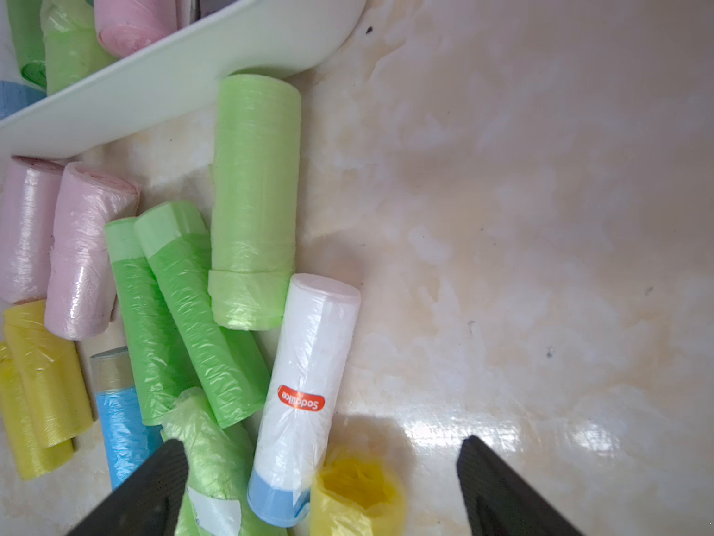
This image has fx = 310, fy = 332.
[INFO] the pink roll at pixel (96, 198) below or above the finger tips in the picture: above
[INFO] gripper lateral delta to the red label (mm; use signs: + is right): -5
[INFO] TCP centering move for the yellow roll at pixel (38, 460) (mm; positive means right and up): [-282, -204]
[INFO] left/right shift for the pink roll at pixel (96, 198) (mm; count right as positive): -170
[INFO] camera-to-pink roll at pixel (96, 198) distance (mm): 238
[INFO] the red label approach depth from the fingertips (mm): 69
